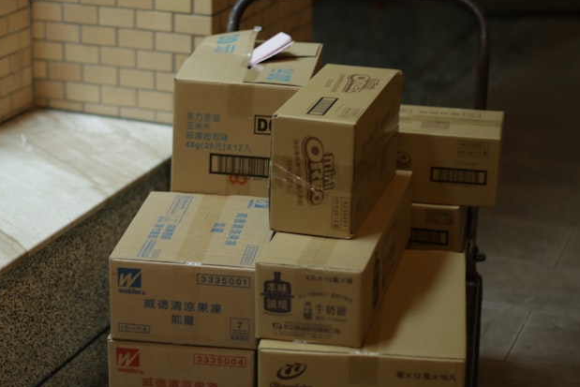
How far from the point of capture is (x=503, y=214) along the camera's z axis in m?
4.37

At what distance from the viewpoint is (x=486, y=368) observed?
3.30 metres

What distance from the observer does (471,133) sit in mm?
2616

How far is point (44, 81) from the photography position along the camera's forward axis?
3631mm

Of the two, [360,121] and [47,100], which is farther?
[47,100]

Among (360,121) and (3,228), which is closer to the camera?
(360,121)

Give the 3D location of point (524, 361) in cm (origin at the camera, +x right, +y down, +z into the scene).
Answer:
(70, 50, 333)

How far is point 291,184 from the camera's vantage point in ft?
7.28

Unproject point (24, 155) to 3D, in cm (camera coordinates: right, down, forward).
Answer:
(-79, -11, 326)

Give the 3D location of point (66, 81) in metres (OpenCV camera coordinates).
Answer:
(-0.74, -0.37, 3.60)

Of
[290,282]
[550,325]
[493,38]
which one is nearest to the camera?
[290,282]

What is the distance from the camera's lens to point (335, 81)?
238 centimetres

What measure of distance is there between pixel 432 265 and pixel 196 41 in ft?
4.17

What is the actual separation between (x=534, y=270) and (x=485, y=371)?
726mm

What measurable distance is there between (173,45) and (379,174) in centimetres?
125

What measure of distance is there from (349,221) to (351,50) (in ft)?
14.1

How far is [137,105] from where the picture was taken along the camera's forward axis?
3.54m

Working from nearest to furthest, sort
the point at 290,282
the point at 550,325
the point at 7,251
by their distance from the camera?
1. the point at 290,282
2. the point at 7,251
3. the point at 550,325

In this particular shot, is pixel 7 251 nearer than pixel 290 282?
No

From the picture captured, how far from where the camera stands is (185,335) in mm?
2286

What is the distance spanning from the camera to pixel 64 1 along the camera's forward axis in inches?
137

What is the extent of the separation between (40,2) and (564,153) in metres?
2.56

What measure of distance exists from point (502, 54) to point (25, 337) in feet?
14.4
